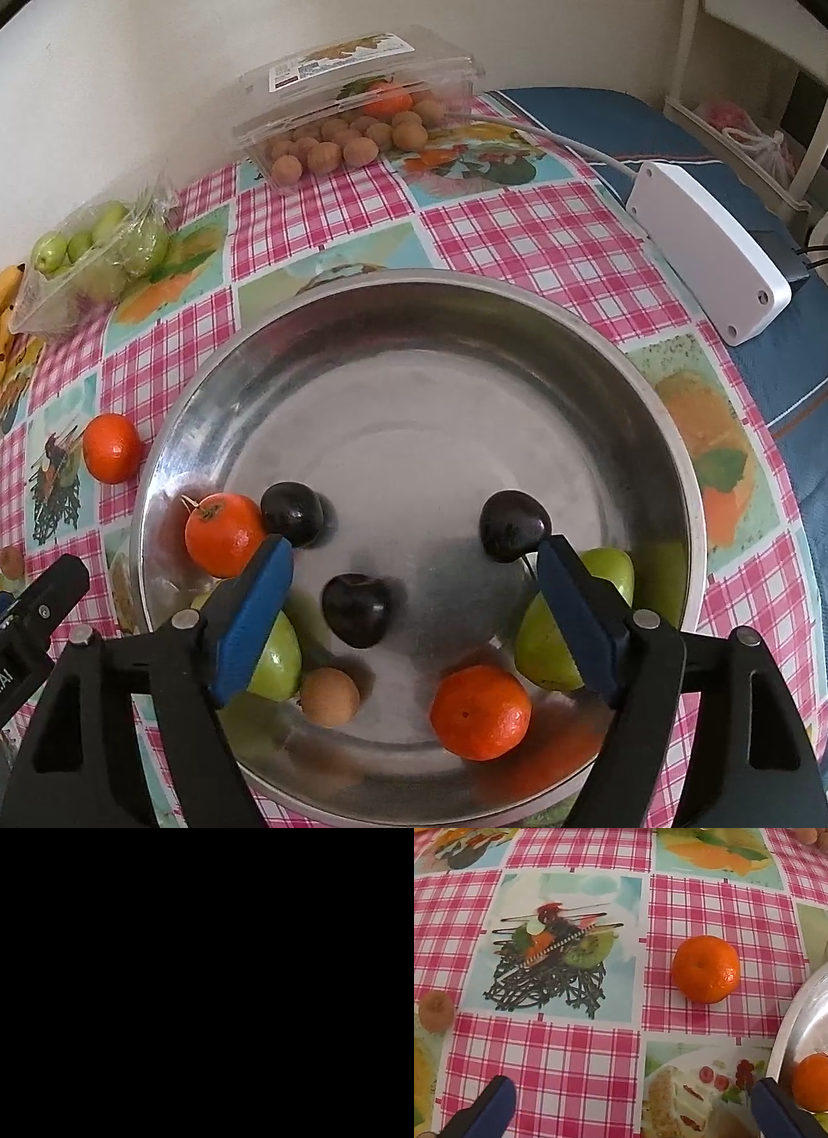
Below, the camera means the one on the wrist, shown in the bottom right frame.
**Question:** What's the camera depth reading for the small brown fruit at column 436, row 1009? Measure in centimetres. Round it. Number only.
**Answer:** 15

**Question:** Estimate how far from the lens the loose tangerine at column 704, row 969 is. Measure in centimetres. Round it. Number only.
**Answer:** 15

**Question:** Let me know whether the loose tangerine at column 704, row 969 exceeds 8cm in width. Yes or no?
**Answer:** No.

